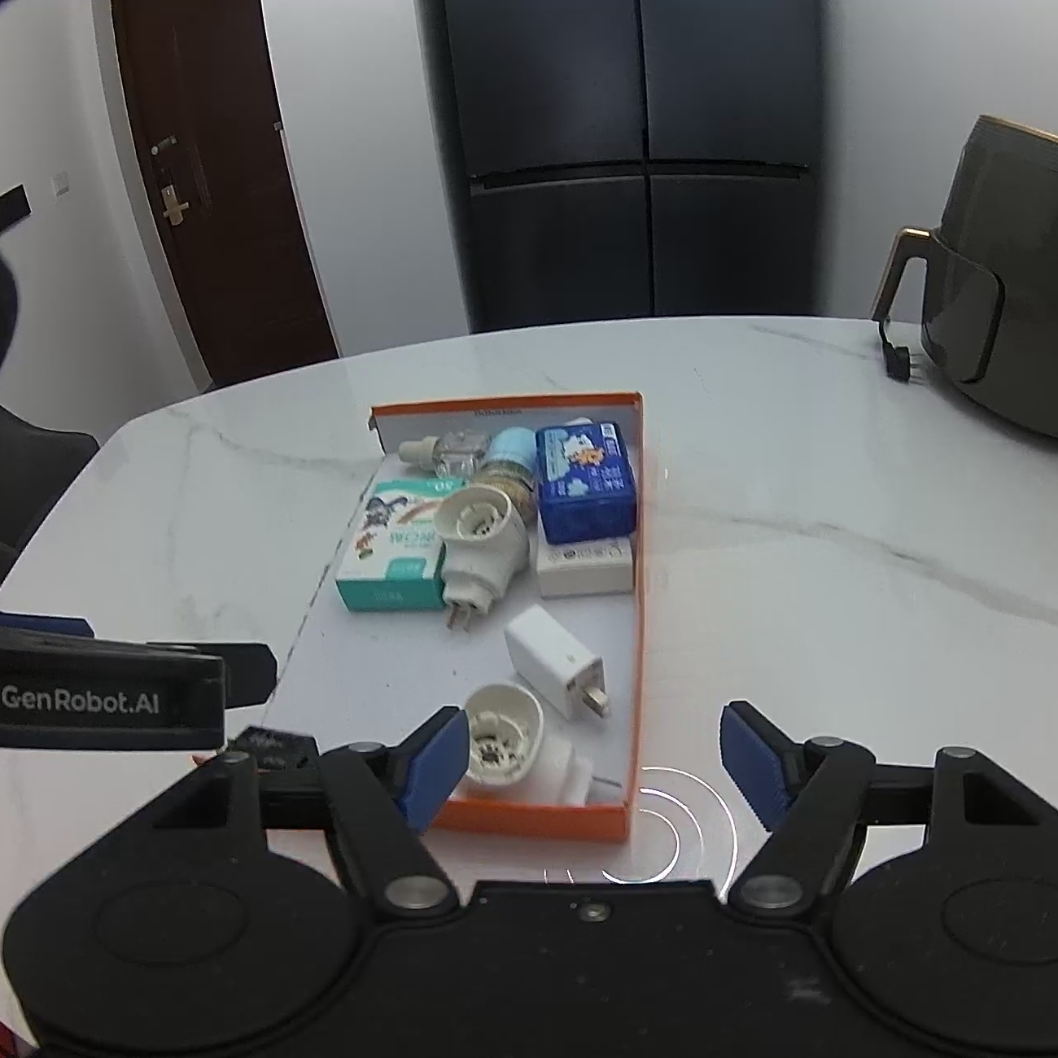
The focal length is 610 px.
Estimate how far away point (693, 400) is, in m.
0.54
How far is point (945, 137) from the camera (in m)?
0.70
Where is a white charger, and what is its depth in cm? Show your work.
Pixel: (554, 658)
Endpoints: (508, 623), (606, 708)
Size in pixels = √((606 - 508)² + (708 - 623)²) = 130 px
Actual size ≈ 6.8 cm
Distance = focal length · actual size / size in pixels = 610 · 6.8 / 130 = 31.9 cm
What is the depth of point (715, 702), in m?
0.32
